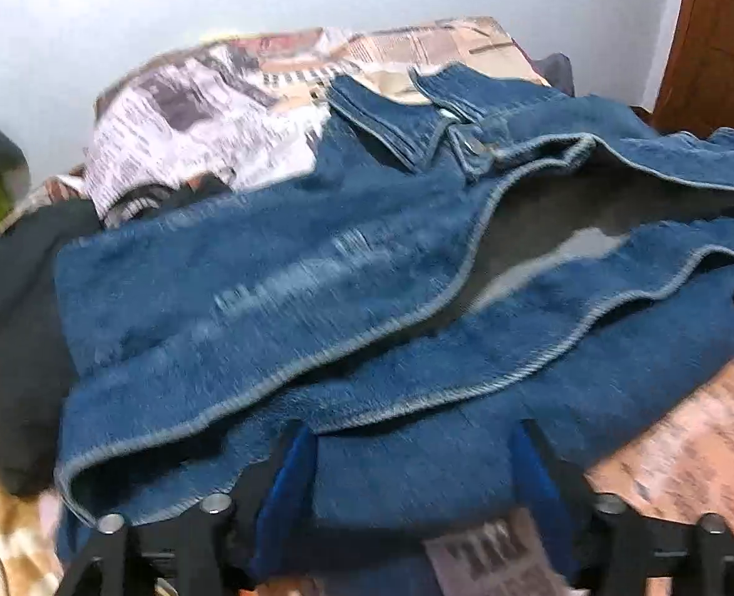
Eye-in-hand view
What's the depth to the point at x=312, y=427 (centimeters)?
Approx. 11.4 centimeters.

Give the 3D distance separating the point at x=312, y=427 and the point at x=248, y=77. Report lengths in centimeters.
Approx. 55.1 centimeters.

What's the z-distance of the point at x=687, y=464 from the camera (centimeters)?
Approx. 10.3 centimeters.

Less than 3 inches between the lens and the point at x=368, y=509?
No.

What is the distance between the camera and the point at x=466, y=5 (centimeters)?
Approx. 111.9 centimeters.

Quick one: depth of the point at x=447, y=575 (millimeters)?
Approx. 112 millimeters.

